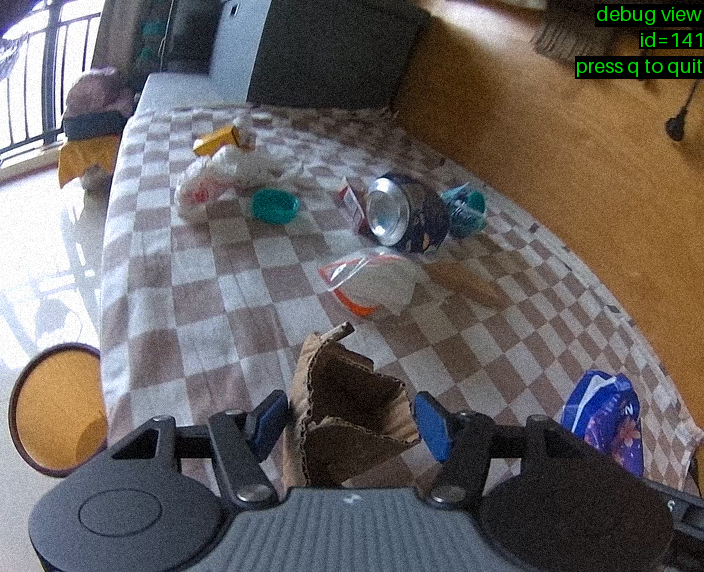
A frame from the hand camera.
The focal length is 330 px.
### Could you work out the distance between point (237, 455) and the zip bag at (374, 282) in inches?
Roughly 7.3 in.

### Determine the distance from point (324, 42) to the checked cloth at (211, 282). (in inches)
Roughly 23.0 in.

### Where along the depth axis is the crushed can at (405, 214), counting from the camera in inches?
Roughly 11.3 in.

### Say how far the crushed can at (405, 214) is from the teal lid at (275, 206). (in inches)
Roughly 5.5 in.

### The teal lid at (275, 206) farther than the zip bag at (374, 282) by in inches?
Roughly 3.5 in.

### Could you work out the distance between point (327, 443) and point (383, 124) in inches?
Roughly 30.2 in.

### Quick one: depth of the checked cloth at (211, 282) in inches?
Roughly 9.4 in.

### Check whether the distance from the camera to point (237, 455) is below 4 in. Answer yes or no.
Yes.

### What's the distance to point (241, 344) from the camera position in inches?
Roughly 8.3 in.

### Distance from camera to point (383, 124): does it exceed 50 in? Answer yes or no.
No.

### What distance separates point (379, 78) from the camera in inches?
Roughly 23.8 in.

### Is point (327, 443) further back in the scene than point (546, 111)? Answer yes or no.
No.

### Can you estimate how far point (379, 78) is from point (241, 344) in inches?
Roughly 27.9 in.

